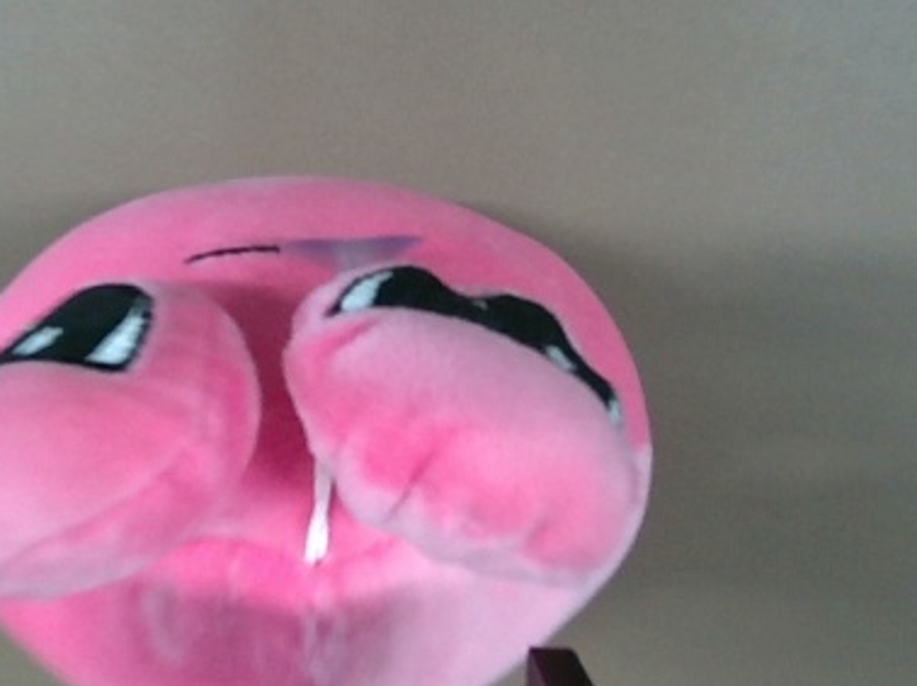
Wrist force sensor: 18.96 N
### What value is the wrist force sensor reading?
18.96 N

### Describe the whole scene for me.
A soft pink plush toy fills much of the view, with two rounded padded parts sticking out and black and white patches above them. It sits against a plain grey-brown background. A small dark piece pokes in at the bottom edge.

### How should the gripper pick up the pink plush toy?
Close gently around a soft part of its body and avoid pulling on the thin white strip.

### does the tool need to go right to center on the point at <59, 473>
no

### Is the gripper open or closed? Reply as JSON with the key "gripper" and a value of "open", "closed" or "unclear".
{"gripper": "unclear"}

